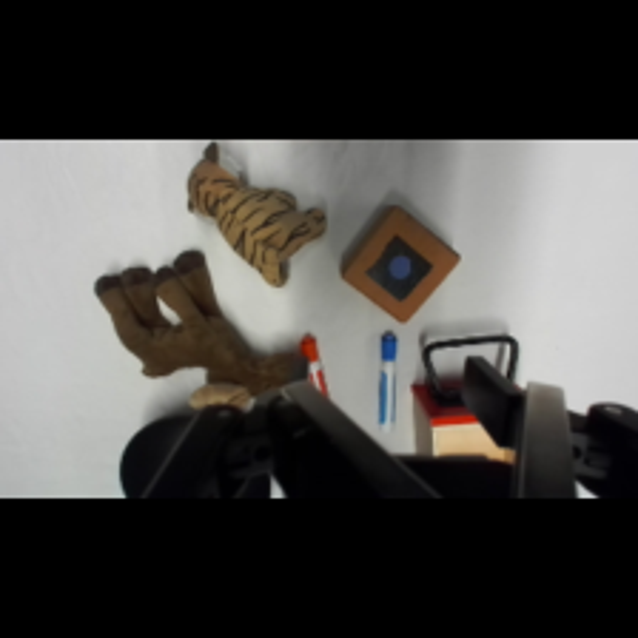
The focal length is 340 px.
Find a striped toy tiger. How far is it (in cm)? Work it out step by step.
Position in the image: (263, 229)
Endpoints: (195, 171), (297, 249)
Apparent size = √((297 − 195)² + (249 − 171)²) = 128 px
Real size ≈ 12.0 cm
Distance from the camera = focal length × real size / apparent size = 340 × 12.0 / 128 = 31.9 cm
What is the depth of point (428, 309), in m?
0.400
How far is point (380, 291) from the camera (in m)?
0.358
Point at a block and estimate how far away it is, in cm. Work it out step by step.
Position in the image: (400, 263)
Endpoints: (364, 237), (433, 292)
Apparent size = √((433 − 364)² + (292 − 237)²) = 88 px
Real size ≈ 9.2 cm
Distance from the camera = focal length × real size / apparent size = 340 × 9.2 / 88 = 35.5 cm
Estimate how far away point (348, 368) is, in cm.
42.3
